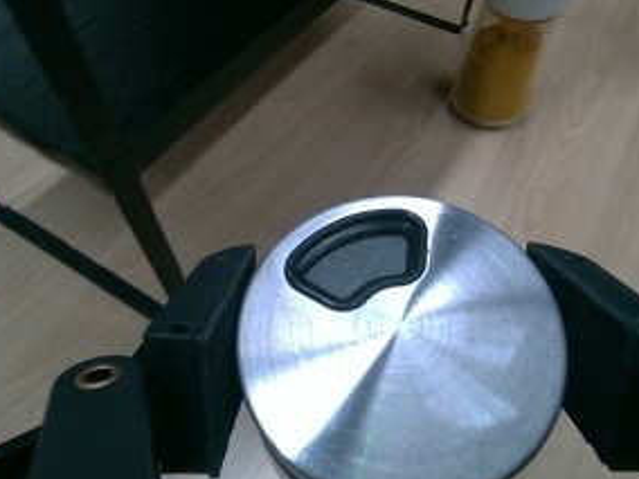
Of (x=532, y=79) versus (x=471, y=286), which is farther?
(x=532, y=79)

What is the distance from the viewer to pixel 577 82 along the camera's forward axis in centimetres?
63.4

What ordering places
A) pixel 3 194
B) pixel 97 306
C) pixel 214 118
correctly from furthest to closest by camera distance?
1. pixel 214 118
2. pixel 3 194
3. pixel 97 306

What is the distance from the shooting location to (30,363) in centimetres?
40.2

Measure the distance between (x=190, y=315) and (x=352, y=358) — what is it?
27mm

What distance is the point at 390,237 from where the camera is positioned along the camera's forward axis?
0.09 meters

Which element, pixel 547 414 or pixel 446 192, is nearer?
pixel 547 414

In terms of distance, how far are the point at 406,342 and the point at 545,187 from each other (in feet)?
1.66

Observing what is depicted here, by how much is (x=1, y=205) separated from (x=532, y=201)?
21.38 inches

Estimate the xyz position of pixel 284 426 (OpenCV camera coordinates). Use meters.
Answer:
(-0.005, 0.028, 0.074)

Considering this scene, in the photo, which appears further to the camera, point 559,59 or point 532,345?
point 559,59

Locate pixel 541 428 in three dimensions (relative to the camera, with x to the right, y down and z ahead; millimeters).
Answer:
(33, 28, 71)

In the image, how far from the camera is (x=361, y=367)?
0.256ft

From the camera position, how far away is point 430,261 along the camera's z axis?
89 millimetres

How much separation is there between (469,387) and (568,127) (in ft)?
1.96

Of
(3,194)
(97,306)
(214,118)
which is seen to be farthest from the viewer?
(214,118)

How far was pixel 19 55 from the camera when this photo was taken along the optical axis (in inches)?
12.58

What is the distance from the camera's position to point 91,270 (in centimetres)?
45.6

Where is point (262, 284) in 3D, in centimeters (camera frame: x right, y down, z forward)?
(-1.0, 0.8, 8.8)

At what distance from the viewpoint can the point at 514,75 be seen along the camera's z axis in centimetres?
52.6

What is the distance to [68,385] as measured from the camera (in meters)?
0.07

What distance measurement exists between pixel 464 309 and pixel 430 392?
0.02 metres

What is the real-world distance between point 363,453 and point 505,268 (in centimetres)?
4.1
